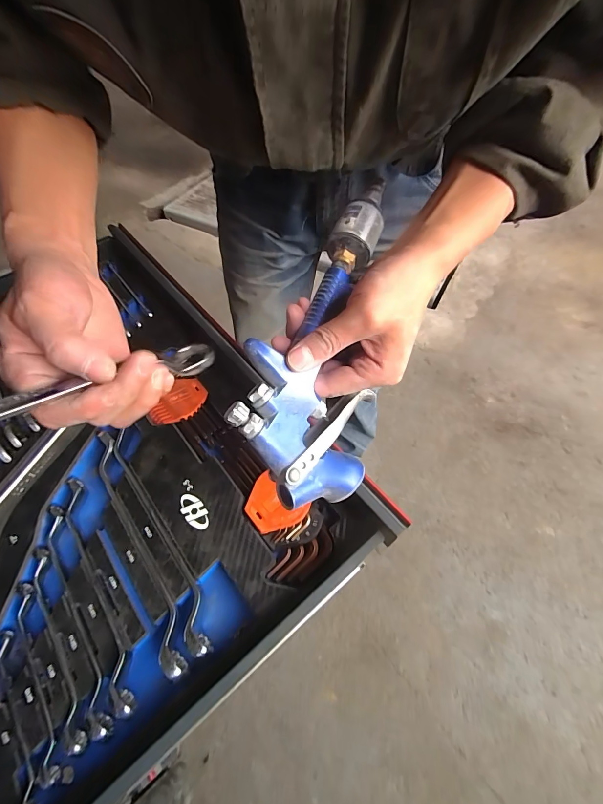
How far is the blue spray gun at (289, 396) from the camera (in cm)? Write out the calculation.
Edges: (377, 184), (332, 503)
Actual span across the view ≈ 23.3 cm
Apparent span = √((377 - 332)² + (503 - 184)²) = 322 px
Focal length ≈ 350 px
Depth = focal length · actual span / apparent span = 350 · 23.3 / 322 = 25.3 cm
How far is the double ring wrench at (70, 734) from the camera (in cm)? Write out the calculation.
Edges: (39, 548), (76, 754)
Actual span across the view ≈ 16.6 cm
Apparent span = √((76 - 39)² + (754 - 548)²) = 209 px
Depth = focal length · actual span / apparent span = 350 · 16.6 / 209 = 27.8 cm
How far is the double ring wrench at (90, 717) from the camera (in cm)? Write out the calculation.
Edges: (55, 505), (99, 741)
Actual span across the view ≈ 20.0 cm
Apparent span = √((99 - 55)² + (741 - 505)²) = 240 px
Depth = focal length · actual span / apparent span = 350 · 20.0 / 240 = 29.2 cm
